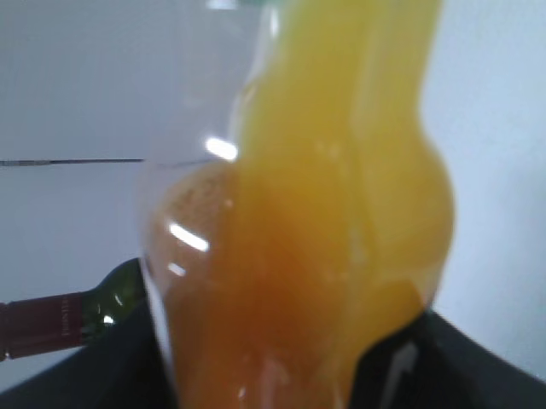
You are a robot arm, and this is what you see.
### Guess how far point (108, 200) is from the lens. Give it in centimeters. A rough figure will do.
36 centimeters

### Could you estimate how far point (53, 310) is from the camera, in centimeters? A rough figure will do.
22 centimeters

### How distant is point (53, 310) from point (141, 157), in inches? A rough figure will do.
7 inches

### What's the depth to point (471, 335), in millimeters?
196 millimeters

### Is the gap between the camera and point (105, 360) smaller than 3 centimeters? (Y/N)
N

